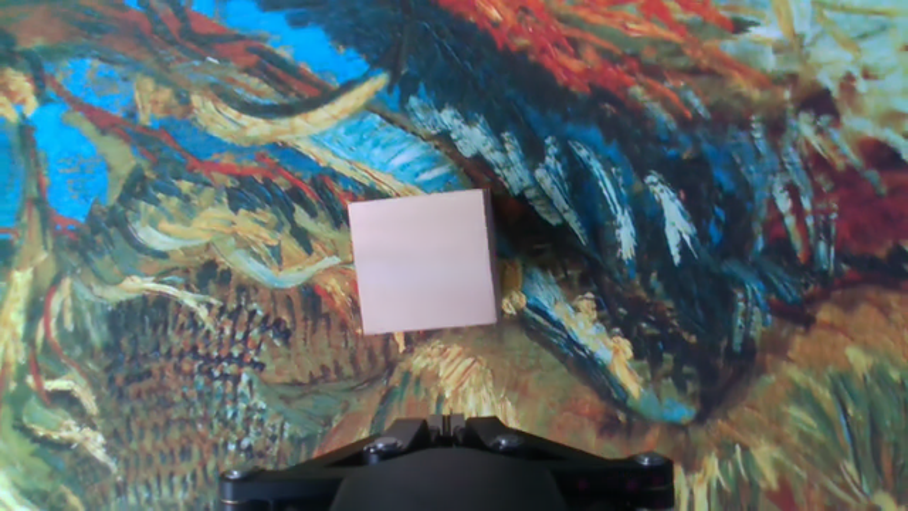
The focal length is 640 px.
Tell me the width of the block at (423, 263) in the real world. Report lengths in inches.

roughly 2.4 inches

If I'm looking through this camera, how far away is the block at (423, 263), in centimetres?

About 27.5 centimetres from the camera.

